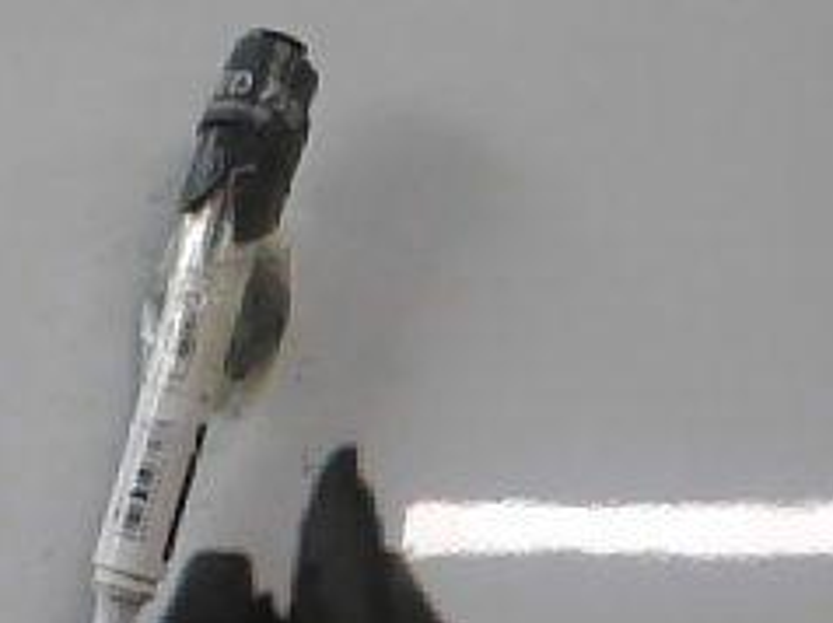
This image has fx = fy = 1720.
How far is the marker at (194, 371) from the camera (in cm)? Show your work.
Actual size ≈ 2.5 cm
Endpoints: (137, 357), (255, 386)
Size in the image = √((255 - 137)² + (386 - 357)²) = 122 px
Depth = focal length × actual size / size in the image = 1720 × 2.5 / 122 = 35.2 cm
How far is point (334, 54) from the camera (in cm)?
37.9
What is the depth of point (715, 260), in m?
0.37
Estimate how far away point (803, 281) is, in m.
0.37
